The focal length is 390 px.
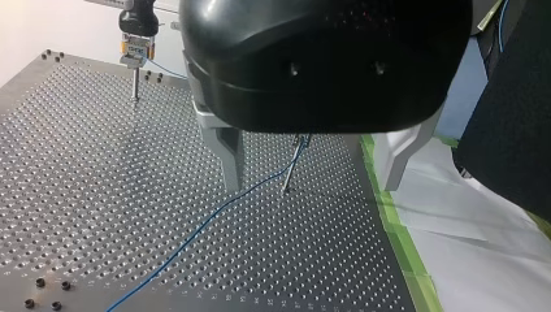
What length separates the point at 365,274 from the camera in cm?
64.9

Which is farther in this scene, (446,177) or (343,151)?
(446,177)

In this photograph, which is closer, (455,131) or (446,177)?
(446,177)

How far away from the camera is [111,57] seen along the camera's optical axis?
4.207 feet

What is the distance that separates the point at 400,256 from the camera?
0.706 meters

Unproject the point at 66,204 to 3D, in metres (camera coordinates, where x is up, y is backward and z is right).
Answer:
(-0.056, -0.609, -0.327)

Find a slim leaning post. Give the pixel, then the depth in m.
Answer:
(294, 161), 0.736 m

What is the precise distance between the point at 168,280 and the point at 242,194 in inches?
8.74

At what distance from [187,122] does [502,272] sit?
705 millimetres

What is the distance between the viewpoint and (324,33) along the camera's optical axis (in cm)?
7.9

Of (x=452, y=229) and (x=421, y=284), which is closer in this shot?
(x=421, y=284)

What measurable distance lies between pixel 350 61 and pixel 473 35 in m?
1.606

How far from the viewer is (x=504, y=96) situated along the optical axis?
3.283 ft

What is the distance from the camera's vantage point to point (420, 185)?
0.941 m

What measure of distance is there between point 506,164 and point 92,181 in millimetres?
942

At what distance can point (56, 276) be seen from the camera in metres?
0.510

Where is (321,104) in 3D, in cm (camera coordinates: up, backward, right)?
(1.5, -9.2, 1.0)

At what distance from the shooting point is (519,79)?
3.149 ft
